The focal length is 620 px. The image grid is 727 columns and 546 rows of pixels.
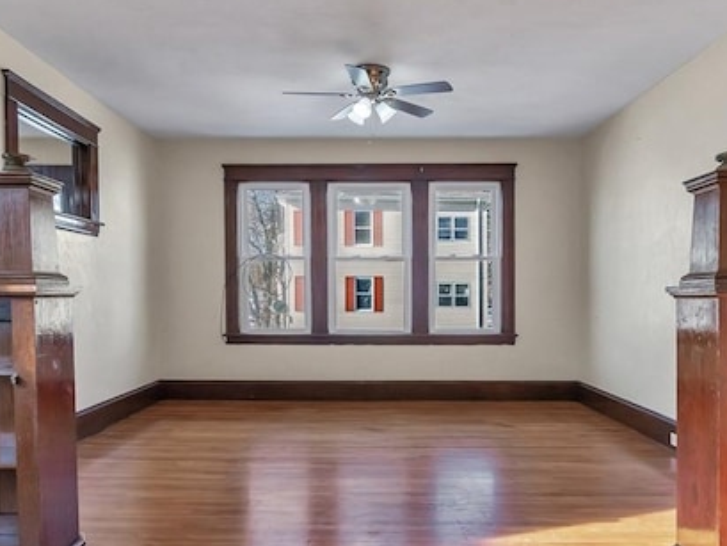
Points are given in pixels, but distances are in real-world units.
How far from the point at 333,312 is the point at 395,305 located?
653 mm

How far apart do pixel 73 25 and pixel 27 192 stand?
1.59 m

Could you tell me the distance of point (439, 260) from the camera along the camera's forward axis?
6.17 meters

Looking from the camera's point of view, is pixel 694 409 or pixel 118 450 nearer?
pixel 694 409

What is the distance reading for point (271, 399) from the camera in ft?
20.1

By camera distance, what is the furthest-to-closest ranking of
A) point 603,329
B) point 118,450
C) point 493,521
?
point 603,329, point 118,450, point 493,521

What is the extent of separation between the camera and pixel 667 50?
3.70 metres

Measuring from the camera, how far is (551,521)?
297 centimetres

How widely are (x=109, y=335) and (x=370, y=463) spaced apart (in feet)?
8.11

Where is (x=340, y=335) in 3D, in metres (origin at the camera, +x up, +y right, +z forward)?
(-0.62, -0.22, 6.14)

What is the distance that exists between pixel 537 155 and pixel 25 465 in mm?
5148

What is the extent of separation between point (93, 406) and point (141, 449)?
2.19 ft

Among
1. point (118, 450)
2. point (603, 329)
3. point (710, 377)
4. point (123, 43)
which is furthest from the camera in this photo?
point (603, 329)

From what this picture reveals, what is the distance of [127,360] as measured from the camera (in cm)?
544

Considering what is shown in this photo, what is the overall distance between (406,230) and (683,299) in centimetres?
395

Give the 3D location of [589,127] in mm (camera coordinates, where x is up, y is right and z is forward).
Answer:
(1332, 2066, 5575)

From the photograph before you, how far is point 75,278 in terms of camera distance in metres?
4.52

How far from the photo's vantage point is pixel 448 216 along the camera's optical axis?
6.29 metres

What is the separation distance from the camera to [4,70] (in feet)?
11.8

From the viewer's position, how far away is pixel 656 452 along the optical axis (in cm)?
414

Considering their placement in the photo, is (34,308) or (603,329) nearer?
(34,308)

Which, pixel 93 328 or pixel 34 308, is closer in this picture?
pixel 34 308

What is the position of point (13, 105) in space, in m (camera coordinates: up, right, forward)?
(0.98, -2.06, 3.70)
